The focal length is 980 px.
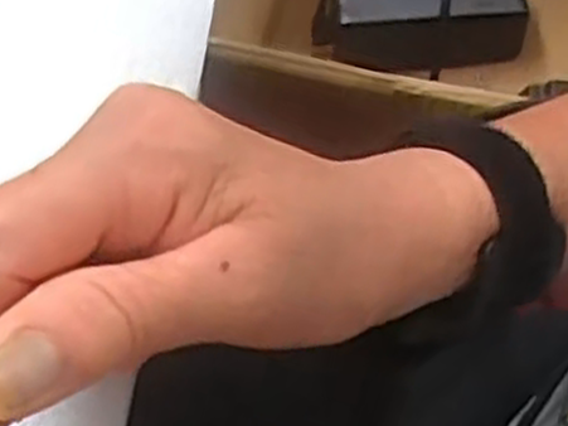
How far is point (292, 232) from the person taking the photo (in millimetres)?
227

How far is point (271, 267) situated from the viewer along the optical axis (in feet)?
0.727

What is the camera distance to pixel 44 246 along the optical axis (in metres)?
0.216

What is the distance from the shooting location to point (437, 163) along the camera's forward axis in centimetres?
28.0

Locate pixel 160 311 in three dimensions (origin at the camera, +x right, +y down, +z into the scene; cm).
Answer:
(-2.7, 2.2, 21.6)

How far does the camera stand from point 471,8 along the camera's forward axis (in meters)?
0.634

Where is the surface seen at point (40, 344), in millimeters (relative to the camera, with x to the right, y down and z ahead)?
(-51, 27, 207)

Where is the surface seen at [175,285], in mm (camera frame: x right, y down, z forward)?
(-24, 16, 217)

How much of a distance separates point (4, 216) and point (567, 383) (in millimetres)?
278

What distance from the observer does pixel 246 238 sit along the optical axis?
0.222 meters

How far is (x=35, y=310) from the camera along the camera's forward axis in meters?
0.210

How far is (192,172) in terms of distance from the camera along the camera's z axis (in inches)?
8.69

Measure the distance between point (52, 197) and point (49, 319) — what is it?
0.027 m

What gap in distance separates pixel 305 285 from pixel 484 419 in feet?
0.750

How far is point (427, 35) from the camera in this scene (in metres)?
0.649
